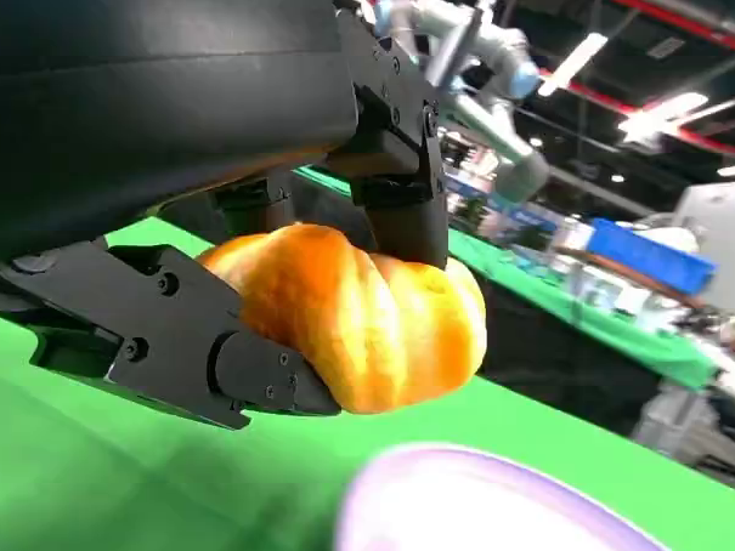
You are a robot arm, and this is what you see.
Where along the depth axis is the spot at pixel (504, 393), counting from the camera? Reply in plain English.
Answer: Along the camera's viewing axis, the spot at pixel (504, 393) is 18.2 in out.
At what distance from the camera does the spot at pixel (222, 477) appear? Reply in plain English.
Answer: Looking through the camera, the spot at pixel (222, 477) is about 7.6 in away.
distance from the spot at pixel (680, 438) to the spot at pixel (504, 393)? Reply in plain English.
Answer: The Euclidean distance from the spot at pixel (680, 438) to the spot at pixel (504, 393) measures 25.1 in.
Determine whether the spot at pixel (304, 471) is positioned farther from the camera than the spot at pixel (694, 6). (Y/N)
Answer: N
